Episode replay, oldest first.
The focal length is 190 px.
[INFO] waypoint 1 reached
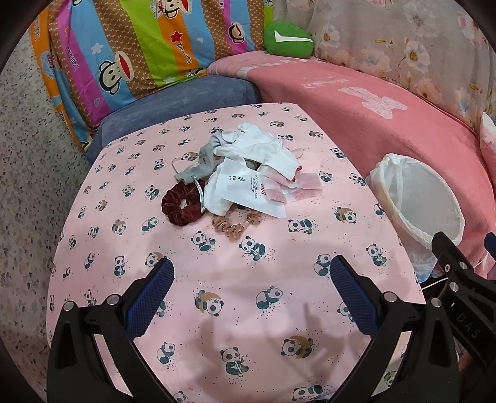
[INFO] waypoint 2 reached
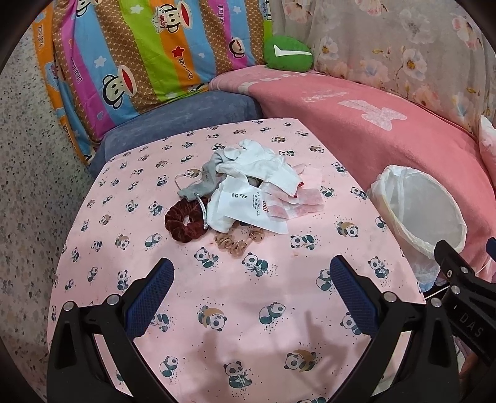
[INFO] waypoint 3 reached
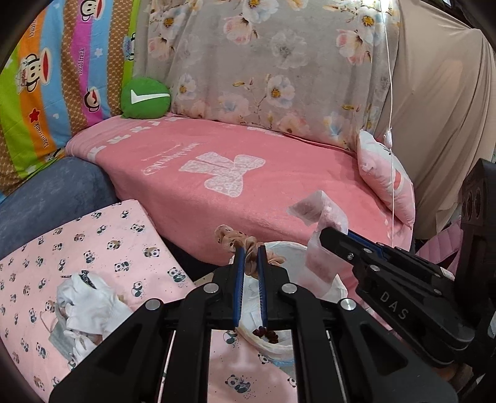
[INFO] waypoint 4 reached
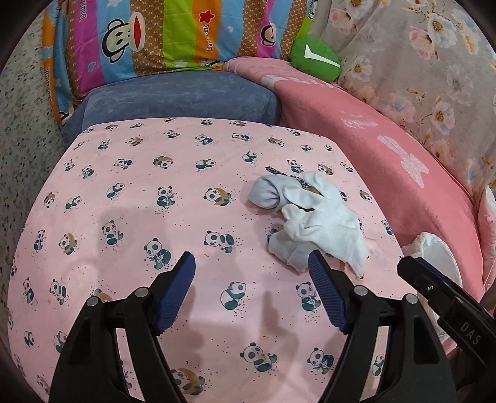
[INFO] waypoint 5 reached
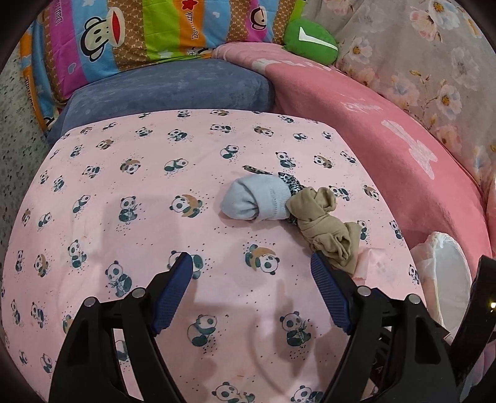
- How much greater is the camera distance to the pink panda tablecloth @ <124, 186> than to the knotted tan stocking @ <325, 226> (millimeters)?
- 32 mm
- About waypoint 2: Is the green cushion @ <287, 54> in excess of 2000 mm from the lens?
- no
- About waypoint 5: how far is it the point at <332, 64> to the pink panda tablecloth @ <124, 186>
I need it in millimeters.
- 1271 mm
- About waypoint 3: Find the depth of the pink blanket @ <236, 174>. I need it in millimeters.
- 570 mm
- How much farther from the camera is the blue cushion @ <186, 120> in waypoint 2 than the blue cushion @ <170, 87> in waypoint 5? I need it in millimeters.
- 247 mm
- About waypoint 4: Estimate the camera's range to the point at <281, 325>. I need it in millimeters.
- 165 mm
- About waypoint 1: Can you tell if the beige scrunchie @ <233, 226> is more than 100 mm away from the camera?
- yes
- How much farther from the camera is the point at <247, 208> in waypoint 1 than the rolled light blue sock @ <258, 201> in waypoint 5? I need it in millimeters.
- 109 mm
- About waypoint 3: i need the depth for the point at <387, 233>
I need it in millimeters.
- 487 mm
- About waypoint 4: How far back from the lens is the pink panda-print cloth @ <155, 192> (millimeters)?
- 235 mm
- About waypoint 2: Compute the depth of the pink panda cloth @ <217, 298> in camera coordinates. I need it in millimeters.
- 210 mm
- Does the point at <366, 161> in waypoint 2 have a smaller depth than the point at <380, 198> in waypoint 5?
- no
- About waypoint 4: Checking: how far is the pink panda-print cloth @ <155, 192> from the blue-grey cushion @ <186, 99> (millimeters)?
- 379 mm
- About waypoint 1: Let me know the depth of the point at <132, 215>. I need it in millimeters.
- 289 mm
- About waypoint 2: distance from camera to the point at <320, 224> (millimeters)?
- 275 mm
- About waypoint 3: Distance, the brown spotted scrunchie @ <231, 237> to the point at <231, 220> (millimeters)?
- 317 mm
